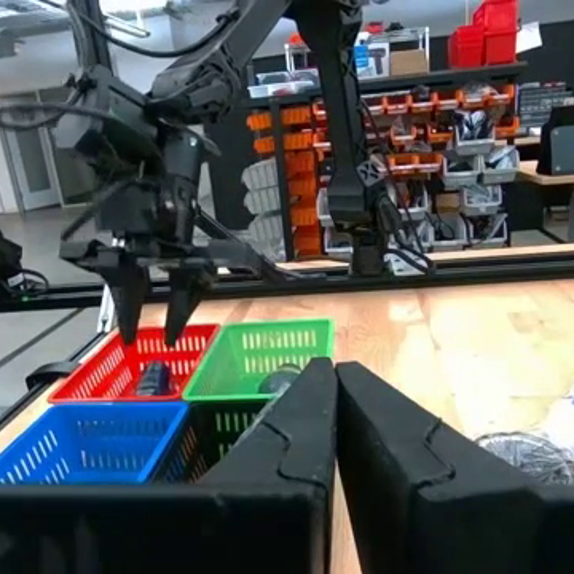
Is the green tray at 254,348 within 1000 mm of the gripper's fingertips, taking the shortest straight path? Yes or no?

Yes

Looking at this image, which object is farther from the gripper's fingertips: the blue tray at 98,444 or the red tray at 106,380?

The red tray

